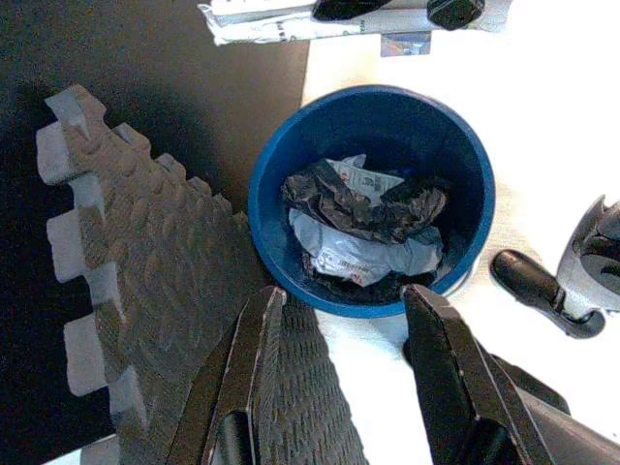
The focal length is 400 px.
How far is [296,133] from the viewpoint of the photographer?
509mm

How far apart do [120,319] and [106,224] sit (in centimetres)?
5.3

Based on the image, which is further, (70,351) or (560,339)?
(560,339)

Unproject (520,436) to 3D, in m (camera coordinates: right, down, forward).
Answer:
(0.034, 0.034, 0.065)

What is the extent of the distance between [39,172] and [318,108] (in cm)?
34.9

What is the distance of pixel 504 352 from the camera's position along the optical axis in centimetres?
59.7

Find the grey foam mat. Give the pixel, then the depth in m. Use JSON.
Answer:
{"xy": [146, 261], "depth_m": 0.242}

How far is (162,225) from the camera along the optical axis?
27.3cm

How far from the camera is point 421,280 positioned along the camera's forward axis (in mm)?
543

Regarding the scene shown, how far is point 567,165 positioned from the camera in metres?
0.65

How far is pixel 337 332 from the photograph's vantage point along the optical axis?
658 millimetres

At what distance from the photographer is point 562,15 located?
2.389 ft

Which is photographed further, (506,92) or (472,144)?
(506,92)

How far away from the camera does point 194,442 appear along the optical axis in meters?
0.07

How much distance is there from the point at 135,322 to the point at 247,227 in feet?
0.94

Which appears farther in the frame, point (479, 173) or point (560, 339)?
point (560, 339)

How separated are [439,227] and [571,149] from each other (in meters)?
0.30

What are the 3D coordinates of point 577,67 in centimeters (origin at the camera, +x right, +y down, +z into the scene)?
(46.3, -28.7, 69.6)
